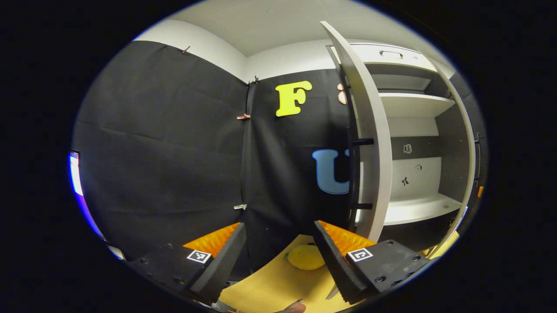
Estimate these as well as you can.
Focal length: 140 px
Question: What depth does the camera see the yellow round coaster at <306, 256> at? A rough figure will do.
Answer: ~511 mm

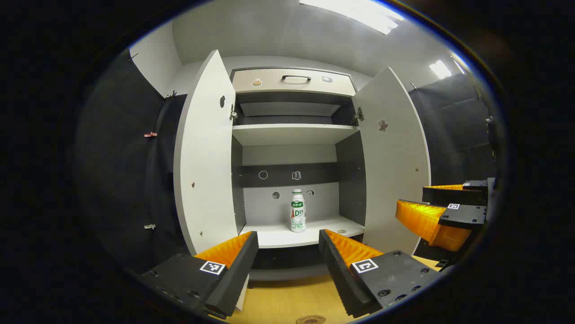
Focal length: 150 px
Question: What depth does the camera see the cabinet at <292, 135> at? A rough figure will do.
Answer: ~576 mm

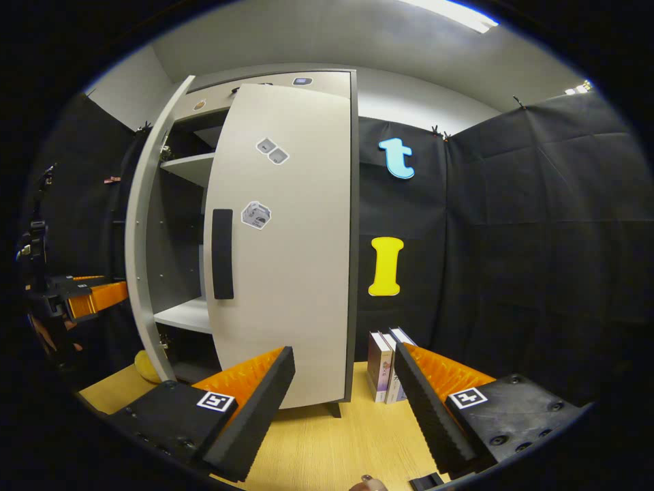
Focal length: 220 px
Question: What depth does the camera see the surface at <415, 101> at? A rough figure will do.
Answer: ~1175 mm

